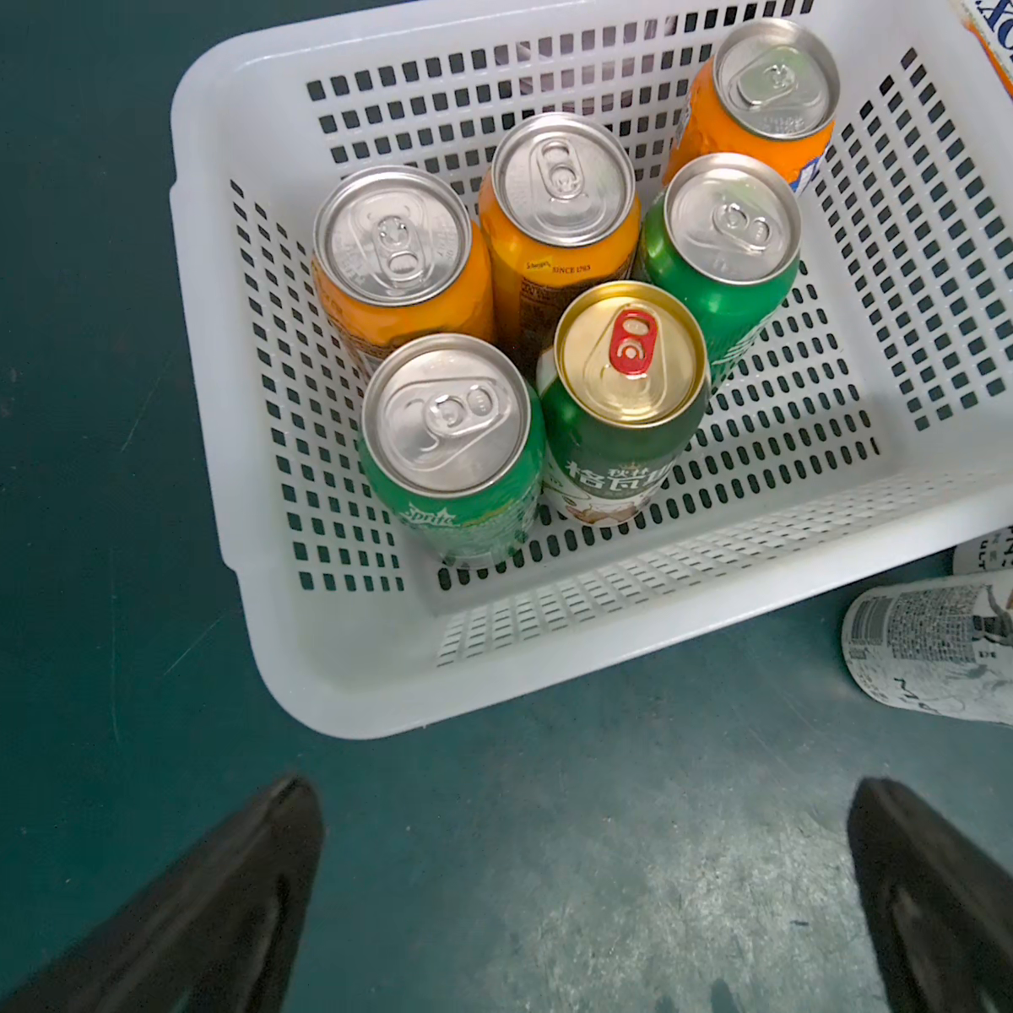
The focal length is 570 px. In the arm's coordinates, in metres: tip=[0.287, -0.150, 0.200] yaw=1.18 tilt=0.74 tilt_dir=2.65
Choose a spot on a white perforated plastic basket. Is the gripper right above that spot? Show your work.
White perforated plastic basket: at (573, 648)
Going straight down, the gripper lands at: (553, 708)
Error right in the image: about 0.003 m
Error up in the image: about 0.025 m
Image right, in the arm's axes = (cos(yaw), sin(yaw)) = (cos(1.18), sin(1.18)) = (0.381, 0.925)
Image up, in the arm's axes = (-sin(yaw), cos(yaw)) = (-0.925, 0.381)
Move = error right * image right + error up * image up = 0.003 * (0.381, 0.925) + 0.025 * (-0.925, 0.381) = (-0.022, 0.012) m
Goal = tip + move = (0.287, -0.150) + (-0.022, 0.012) = (0.265, -0.138) m
Distance to move = sqrt((-0.022)^2 + 0.012^2) = 0.025 m
Lined up (within 0.02 m)? 0.025 >= 0.02, so no
